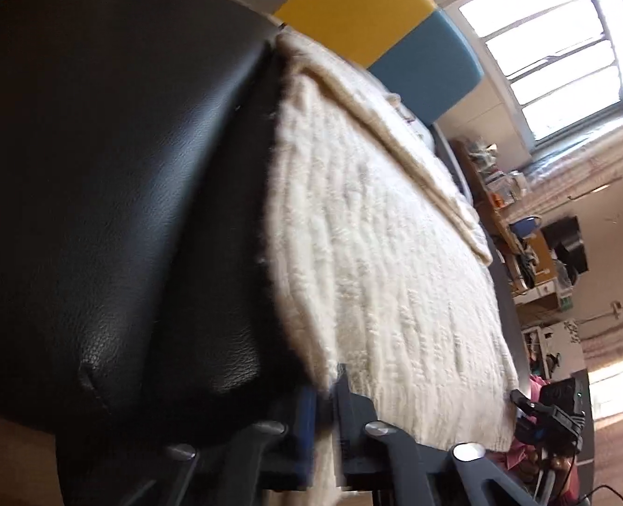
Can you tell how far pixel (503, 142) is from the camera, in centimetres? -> Around 132.0 cm.
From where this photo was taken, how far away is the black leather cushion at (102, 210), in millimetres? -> I'd estimate 102 mm.
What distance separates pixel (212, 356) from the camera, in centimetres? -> 10.6 cm or so.
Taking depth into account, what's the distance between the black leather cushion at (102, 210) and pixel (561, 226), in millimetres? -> Approximately 2837 mm.
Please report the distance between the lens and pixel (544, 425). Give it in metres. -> 0.257 m.
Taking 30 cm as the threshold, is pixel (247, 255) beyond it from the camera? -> no
